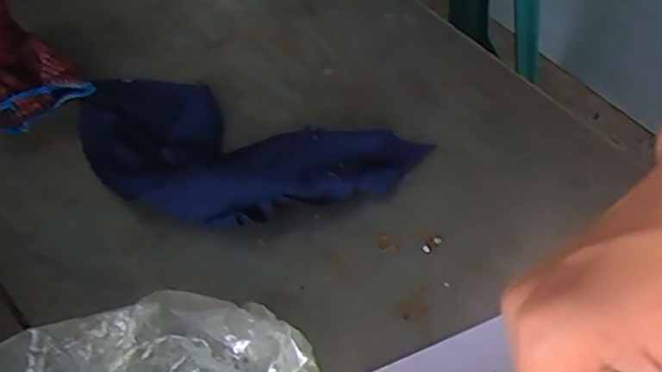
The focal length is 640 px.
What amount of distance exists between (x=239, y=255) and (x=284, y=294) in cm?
3.8

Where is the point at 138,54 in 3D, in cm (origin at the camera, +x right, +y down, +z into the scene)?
(-14.1, -9.6, 46.7)

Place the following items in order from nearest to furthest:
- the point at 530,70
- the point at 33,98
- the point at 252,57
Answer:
1. the point at 33,98
2. the point at 252,57
3. the point at 530,70

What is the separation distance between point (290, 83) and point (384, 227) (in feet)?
0.445

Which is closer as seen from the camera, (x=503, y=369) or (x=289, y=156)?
(x=503, y=369)

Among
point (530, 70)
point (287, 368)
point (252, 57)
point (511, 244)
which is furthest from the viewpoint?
point (530, 70)

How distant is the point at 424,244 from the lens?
13.27 inches

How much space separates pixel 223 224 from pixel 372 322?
98 millimetres

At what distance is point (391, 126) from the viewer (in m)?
0.388

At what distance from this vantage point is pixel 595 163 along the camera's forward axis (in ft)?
1.169

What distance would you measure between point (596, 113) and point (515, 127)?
1.139m

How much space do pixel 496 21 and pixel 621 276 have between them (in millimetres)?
1146

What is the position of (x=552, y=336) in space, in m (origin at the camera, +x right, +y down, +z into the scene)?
(0.059, 0.040, 0.171)

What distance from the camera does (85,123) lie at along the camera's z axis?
41.8cm

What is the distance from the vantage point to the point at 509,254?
1.085 feet

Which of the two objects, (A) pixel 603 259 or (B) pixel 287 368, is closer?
(A) pixel 603 259

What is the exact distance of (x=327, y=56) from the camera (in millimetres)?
447

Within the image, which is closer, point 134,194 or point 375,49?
point 134,194

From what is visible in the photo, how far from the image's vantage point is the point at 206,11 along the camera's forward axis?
0.487 m

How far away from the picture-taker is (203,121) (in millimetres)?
402

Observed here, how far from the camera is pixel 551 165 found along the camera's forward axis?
0.361 metres

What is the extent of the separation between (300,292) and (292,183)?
0.059m

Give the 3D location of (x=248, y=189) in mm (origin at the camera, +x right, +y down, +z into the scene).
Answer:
(-45, 2, 345)
